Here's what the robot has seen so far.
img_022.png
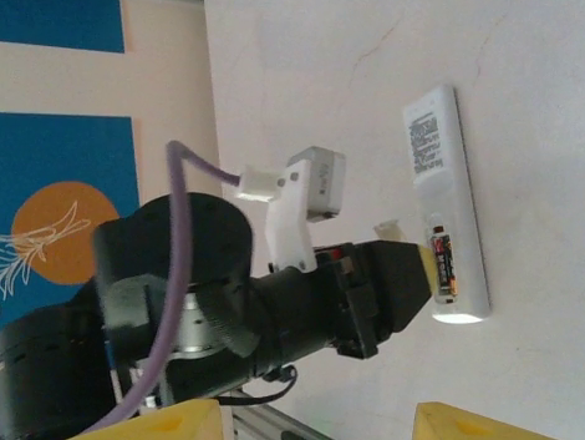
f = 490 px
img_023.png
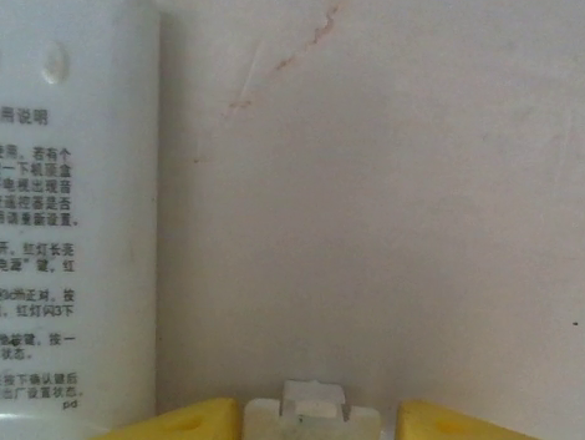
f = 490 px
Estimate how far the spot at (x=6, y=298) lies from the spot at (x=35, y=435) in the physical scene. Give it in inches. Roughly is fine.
1 inch.

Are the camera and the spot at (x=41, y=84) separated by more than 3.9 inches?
No.

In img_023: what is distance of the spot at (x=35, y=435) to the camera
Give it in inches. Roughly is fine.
3 inches.

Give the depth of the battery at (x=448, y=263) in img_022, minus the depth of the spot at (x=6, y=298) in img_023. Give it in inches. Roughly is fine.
12 inches.

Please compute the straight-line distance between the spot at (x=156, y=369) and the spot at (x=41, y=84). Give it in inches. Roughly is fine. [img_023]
2 inches.

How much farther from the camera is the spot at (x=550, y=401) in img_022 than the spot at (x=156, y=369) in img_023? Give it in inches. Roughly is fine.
9 inches.

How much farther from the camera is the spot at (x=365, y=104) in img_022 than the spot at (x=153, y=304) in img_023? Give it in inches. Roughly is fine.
16 inches.

